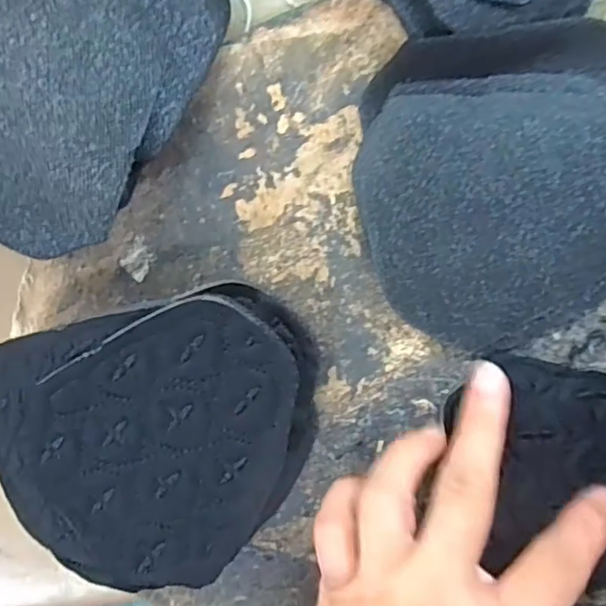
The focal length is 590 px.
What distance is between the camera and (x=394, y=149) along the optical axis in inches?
9.52

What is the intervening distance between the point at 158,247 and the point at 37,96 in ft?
0.257

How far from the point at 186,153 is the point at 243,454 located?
0.129 metres

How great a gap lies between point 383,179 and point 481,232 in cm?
4.5

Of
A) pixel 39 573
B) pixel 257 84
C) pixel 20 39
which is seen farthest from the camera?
pixel 39 573

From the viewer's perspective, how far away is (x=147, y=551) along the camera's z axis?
0.229m

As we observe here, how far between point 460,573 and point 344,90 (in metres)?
0.190

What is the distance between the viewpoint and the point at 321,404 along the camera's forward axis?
25.8cm

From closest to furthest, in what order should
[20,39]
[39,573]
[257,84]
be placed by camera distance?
[20,39]
[257,84]
[39,573]

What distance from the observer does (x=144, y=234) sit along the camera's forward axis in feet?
0.843

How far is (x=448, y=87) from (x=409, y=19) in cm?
3.2

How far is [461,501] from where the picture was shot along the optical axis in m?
0.222

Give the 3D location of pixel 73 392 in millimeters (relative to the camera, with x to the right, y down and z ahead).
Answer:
(-90, 35, 227)

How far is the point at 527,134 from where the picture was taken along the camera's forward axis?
241mm

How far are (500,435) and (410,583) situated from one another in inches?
2.54

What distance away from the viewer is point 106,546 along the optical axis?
0.231 metres

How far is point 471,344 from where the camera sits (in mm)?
248

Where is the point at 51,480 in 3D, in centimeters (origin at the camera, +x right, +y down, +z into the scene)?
(-10.1, 7.1, 23.4)

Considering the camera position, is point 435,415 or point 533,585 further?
point 435,415

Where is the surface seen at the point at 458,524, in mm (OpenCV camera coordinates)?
(54, 78, 218)

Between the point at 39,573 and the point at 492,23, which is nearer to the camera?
the point at 492,23

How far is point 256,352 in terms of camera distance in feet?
0.742

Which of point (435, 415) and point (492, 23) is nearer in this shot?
point (492, 23)
